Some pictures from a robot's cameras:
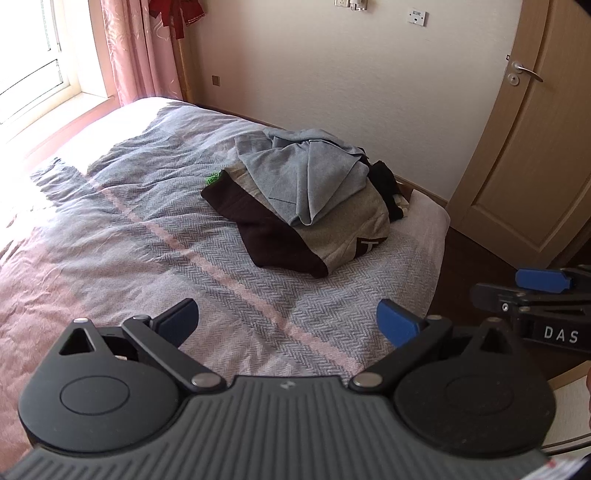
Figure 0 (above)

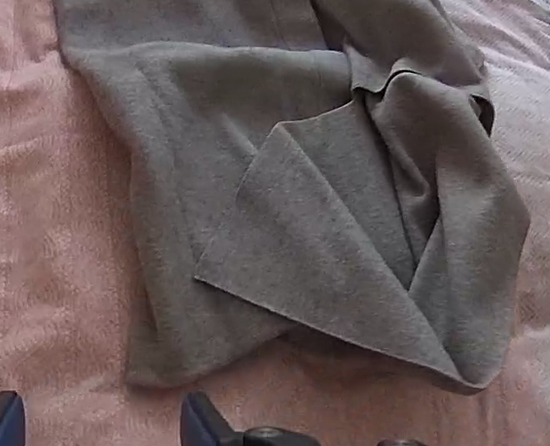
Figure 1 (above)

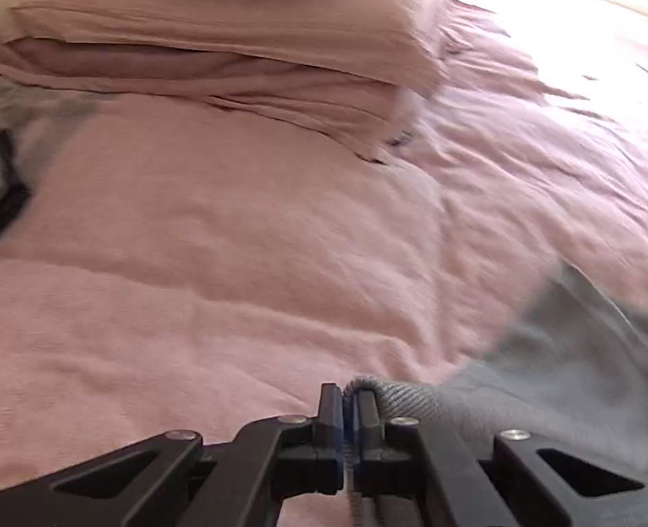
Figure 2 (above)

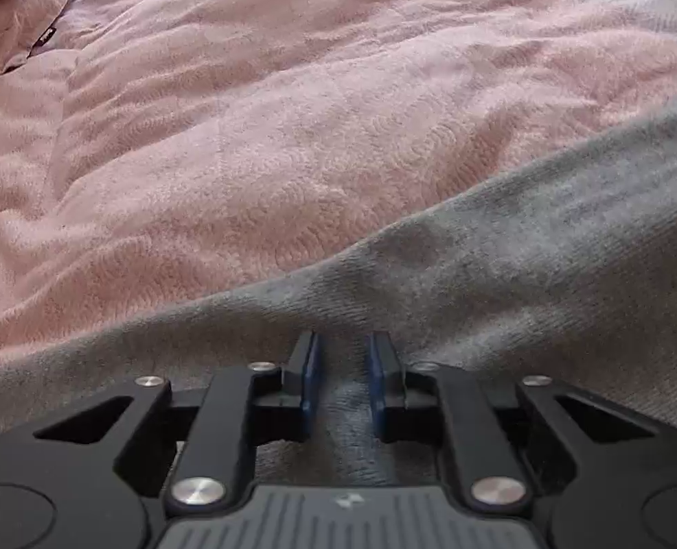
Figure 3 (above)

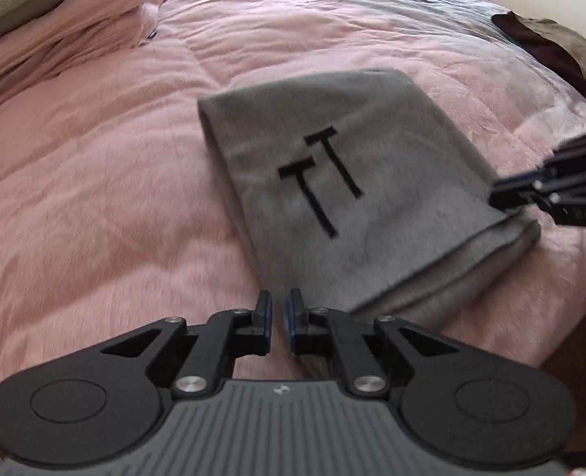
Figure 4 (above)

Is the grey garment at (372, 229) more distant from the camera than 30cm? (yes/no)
No.
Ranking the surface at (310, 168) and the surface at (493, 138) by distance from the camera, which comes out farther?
The surface at (493, 138).
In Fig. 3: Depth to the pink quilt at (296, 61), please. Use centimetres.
32.4cm.
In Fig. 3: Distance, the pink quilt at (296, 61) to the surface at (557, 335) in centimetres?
26.6cm.
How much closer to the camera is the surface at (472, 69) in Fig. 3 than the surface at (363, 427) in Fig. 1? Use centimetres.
12.0cm.
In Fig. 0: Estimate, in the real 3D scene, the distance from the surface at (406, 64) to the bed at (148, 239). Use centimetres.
141.0cm.
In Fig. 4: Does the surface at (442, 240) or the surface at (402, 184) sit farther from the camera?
The surface at (402, 184).
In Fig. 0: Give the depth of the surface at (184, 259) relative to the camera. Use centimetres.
59.2cm.
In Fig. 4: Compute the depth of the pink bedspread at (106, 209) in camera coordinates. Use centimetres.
22.1cm.
